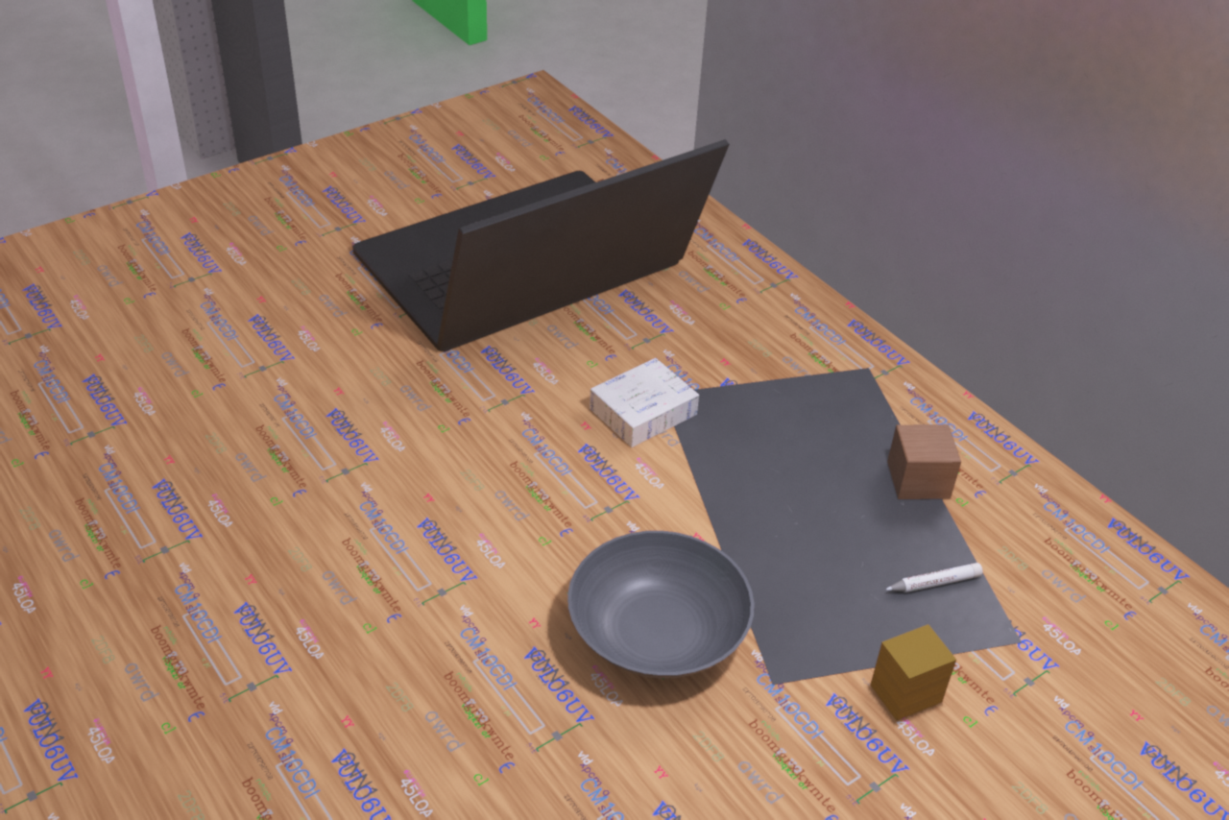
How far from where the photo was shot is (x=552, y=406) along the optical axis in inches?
56.96

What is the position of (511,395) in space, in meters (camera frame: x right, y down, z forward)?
(-0.109, -0.016, 1.457)

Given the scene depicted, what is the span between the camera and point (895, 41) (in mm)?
1814

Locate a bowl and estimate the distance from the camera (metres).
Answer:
[661, 603], 1.252 metres

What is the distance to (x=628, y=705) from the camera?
1173 millimetres

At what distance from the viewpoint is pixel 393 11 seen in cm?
409.2

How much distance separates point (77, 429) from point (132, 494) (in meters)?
0.117

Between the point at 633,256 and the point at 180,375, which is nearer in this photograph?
the point at 180,375

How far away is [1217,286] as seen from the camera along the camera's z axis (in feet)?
5.081

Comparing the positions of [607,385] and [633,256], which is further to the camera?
[633,256]

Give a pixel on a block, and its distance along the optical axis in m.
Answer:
[912,672], 1.137 m

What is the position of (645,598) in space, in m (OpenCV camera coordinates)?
(0.028, 0.171, 1.255)

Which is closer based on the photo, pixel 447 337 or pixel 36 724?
pixel 36 724

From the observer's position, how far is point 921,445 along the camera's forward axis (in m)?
1.348

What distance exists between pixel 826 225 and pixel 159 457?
3.577ft

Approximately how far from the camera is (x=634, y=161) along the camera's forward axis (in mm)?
1803

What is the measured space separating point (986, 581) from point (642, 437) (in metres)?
0.363

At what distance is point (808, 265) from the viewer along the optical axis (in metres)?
2.144

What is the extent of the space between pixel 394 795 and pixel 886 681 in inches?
16.47
